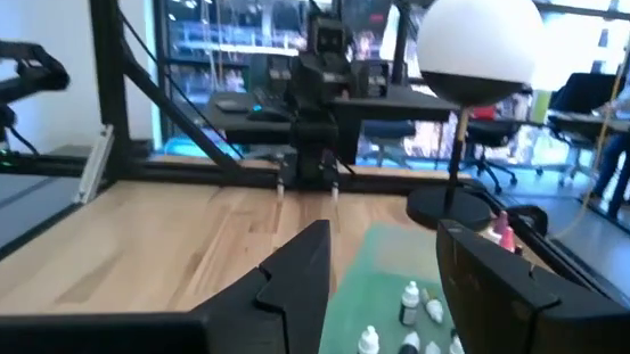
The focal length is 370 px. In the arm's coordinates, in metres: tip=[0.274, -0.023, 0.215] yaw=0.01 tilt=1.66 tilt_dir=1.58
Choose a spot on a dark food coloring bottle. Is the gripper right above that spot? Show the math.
Dark food coloring bottle: pixel (370, 338)
Going straight down, the gripper lands: below the image
Error right in the image ~ 0.023 m
Error up in the image ~ 0.175 m
Image right, in the arm's axes = (cos(yaw), sin(yaw)) = (cos(0.01), sin(0.01)) = (1.000, 0.010)
Image up, in the arm's axes = (-sin(yaw), cos(yaw)) = (-0.010, 1.000)
Move = error right * image right + error up * image up = 0.023 * (1.000, 0.010) + 0.175 * (-0.010, 1.000) = (0.021, 0.175) m
Goal = tip + move = (0.274, -0.023) + (0.021, 0.175) = (0.295, 0.152) m
Distance to move = sqrt(0.021**2 + 0.175**2) = 0.176 m
Lined up (within 0.02 m)? 0.176 >= 0.02, so no
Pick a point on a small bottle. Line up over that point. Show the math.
Small bottle: pixel (410, 295)
Going straight down, the gripper lands: below the image
Error right in the image ~ 0.070 m
Error up in the image ~ 0.245 m
Image right, in the arm's axes = (cos(yaw), sin(yaw)) = (cos(0.01), sin(0.01)) = (1.000, 0.010)
Image up, in the arm's axes = (-sin(yaw), cos(yaw)) = (-0.010, 1.000)
Move = error right * image right + error up * image up = 0.070 * (1.000, 0.010) + 0.245 * (-0.010, 1.000) = (0.068, 0.246) m
Goal = tip + move = (0.274, -0.023) + (0.068, 0.246) = (0.342, 0.223) m
Distance to move = sqrt(0.068**2 + 0.246**2) = 0.255 m
Already lined up (within 0.02 m)? 0.255 >= 0.02, so no
